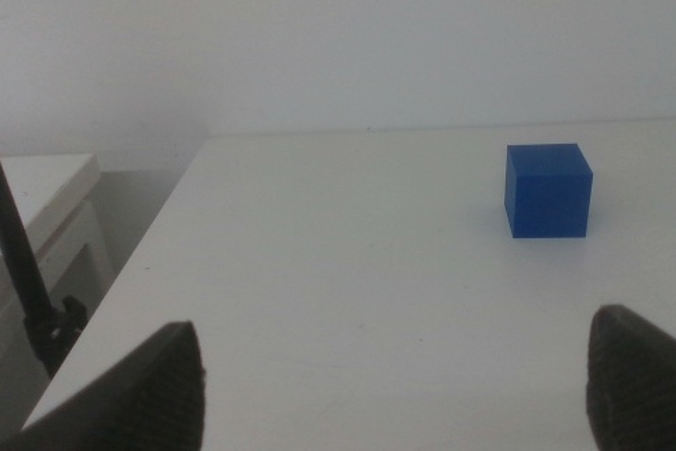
Question: Is the blue cube at (547, 171) narrower than 8 cm or not?
Answer: yes

Question: Which horizontal direction must the blue cube at (547, 171) itself travel to be centred in the picture?
Answer: left

